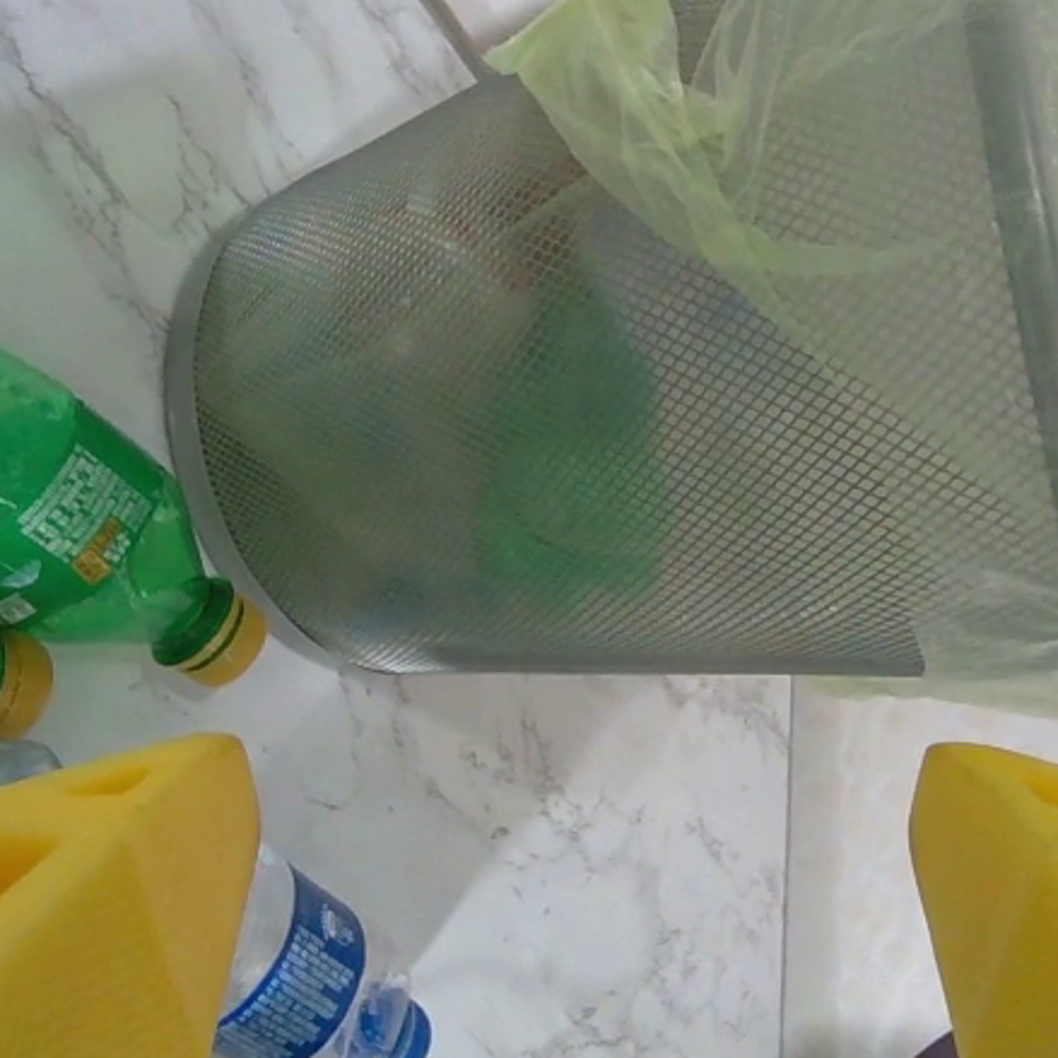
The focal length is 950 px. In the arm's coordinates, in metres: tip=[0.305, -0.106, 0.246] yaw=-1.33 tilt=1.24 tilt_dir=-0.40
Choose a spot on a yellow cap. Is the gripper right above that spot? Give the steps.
Yellow cap: pixel (25, 695)
Going straight down, the gripper lands: left of the image
Error right in the image: about 0.057 m
Error up in the image: about 0.026 m
Image right, in the arm's axes = (cos(yaw), sin(yaw)) = (cos(-1.33), sin(-1.33)) = (0.238, -0.971)
Image up, in the arm's axes = (-sin(yaw), cos(yaw)) = (0.971, 0.238)
Move = error right * image right + error up * image up = 0.057 * (0.238, -0.971) + 0.026 * (0.971, 0.238) = (0.039, -0.049) m
New position = tip + move = (0.305, -0.106) + (0.039, -0.049) = (0.344, -0.155) m
Length of the move = sqrt(0.039^2 + (-0.049)^2) = 0.063 m
Lined up (within 0.02 m)? 0.063 >= 0.02, so no
